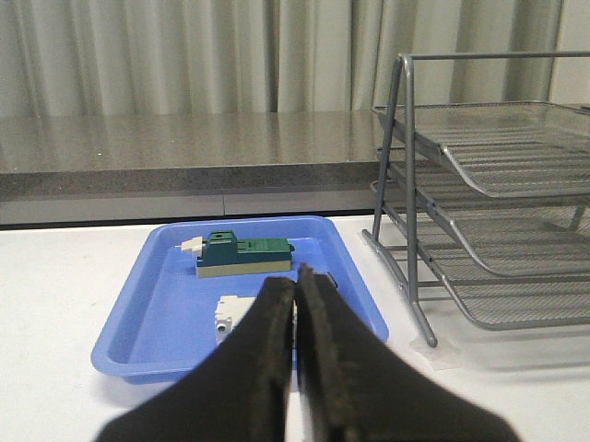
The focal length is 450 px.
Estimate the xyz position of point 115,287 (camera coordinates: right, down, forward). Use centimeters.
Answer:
(-22.1, 10.7, 55.8)

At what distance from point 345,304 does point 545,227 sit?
2.185 ft

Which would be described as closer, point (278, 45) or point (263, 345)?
point (263, 345)

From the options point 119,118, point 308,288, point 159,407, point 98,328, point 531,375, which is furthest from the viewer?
point 119,118

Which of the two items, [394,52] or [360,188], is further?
[394,52]

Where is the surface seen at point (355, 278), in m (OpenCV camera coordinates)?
(0.067, 0.087, 0.506)

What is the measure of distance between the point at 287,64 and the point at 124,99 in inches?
18.40

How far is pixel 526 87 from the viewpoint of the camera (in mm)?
1336

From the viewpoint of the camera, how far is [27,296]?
54.4 centimetres

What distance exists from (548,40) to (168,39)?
1.04 meters

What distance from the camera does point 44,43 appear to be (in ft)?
3.92

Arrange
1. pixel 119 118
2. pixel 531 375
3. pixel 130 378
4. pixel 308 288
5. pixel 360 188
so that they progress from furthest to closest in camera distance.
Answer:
pixel 119 118, pixel 360 188, pixel 531 375, pixel 130 378, pixel 308 288

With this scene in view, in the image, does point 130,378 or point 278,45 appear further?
point 278,45

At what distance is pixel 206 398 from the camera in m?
0.07

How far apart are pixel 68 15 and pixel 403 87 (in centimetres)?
109.7

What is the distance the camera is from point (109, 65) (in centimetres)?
123.6

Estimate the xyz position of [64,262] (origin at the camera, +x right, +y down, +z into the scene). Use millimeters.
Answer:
(-315, 85, 622)

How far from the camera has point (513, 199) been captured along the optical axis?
0.38 meters

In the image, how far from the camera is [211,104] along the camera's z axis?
1.27m

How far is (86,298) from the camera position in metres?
0.53

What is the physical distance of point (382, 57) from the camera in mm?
1262

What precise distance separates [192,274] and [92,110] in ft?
3.04

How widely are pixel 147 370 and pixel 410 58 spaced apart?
0.39 meters
